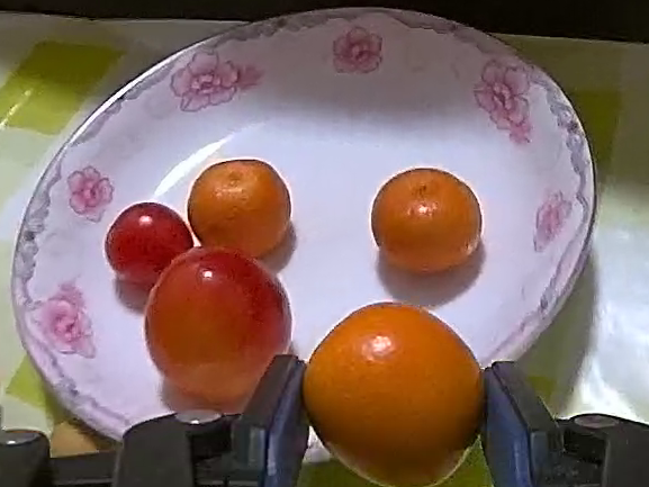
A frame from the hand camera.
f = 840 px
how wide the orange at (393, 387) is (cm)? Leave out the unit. 3
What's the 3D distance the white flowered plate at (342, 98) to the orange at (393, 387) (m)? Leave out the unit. 0.19
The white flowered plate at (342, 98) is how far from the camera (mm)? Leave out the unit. 310
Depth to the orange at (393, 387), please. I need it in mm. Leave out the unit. 128
